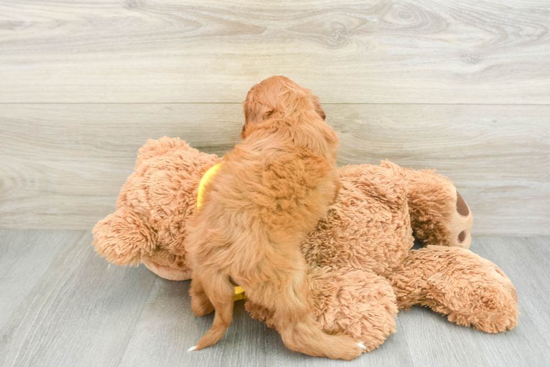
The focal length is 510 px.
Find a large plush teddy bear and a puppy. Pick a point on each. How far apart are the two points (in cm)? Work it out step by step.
Large plush teddy bear: at (332, 248), depth ≈ 66.3 cm
Puppy: at (269, 218), depth ≈ 56.7 cm
Gap across the image ≈ 9.4 cm
Depth gap = 66.3 - 56.7 = 9.6 cm
Distance = √(gap across the image² + depth gap²) = √(9.4² + 9.6²) = 13.4 cm
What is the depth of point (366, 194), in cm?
67.0
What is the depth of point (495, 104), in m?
0.762
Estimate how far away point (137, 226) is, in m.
0.656
